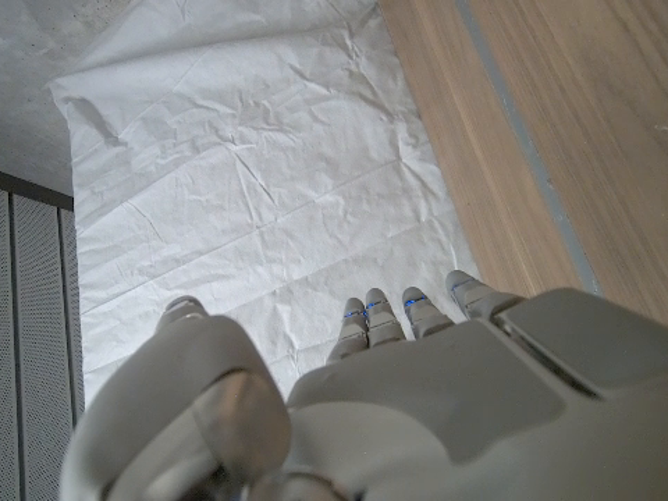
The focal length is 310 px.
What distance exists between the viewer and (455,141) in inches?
17.19

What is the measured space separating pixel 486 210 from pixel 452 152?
104mm

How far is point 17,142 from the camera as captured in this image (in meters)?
1.111

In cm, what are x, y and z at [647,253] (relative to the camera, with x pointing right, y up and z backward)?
(16.9, -0.2, -18.4)

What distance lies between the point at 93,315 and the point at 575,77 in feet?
2.816

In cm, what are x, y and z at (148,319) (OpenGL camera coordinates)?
(-39.9, -13.6, -62.1)

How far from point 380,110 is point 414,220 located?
0.653 feet

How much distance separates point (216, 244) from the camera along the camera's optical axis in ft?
2.024

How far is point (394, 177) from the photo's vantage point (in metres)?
0.566

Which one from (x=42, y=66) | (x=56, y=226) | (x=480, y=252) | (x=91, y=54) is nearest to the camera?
(x=480, y=252)

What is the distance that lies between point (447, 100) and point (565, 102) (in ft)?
0.742

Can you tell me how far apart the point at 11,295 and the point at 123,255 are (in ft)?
2.989

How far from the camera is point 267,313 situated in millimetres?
567

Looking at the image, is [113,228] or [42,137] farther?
[42,137]

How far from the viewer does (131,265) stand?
0.658 metres

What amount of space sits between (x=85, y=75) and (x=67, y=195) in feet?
3.075

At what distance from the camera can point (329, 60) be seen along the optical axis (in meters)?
0.622

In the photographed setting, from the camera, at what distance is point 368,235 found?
558 millimetres

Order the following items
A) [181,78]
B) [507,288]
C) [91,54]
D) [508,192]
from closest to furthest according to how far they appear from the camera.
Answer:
1. [508,192]
2. [507,288]
3. [181,78]
4. [91,54]

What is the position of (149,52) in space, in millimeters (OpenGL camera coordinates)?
(-475, 467, -774)

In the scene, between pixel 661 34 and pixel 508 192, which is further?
pixel 508 192

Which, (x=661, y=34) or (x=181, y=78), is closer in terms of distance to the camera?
(x=661, y=34)

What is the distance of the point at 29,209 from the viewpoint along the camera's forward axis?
126.6 centimetres
